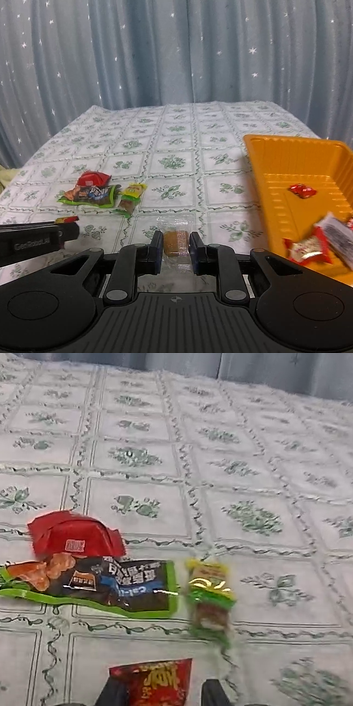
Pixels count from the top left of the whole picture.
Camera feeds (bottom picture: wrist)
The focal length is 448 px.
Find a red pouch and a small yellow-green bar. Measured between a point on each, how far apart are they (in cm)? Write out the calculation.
Red pouch: pixel (73, 541), depth ≈ 29.6 cm
Small yellow-green bar: pixel (209, 601), depth ≈ 27.9 cm
Difference across the image ≈ 9.8 cm
Depth difference = 29.6 − 27.9 = 1.7 cm
Distance = √(difference across the image² + depth difference²) = √(9.8² + 1.7²) = 9.9 cm
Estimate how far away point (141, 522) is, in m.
0.35
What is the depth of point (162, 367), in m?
0.71
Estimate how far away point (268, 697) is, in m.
0.24
